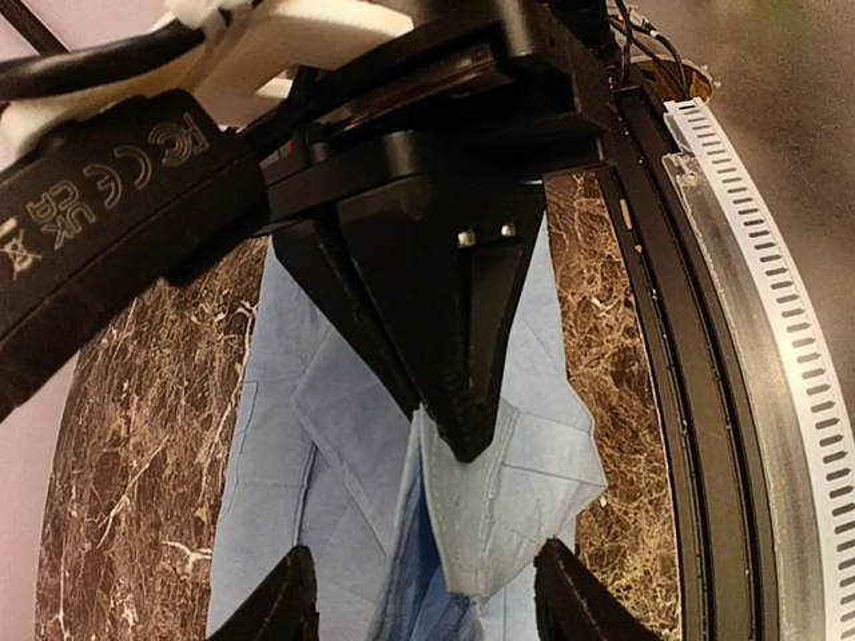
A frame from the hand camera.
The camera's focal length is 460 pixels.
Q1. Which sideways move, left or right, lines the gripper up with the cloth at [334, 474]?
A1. Left

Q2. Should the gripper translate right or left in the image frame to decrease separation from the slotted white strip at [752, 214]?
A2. Right

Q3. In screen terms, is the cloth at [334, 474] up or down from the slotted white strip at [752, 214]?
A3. Down

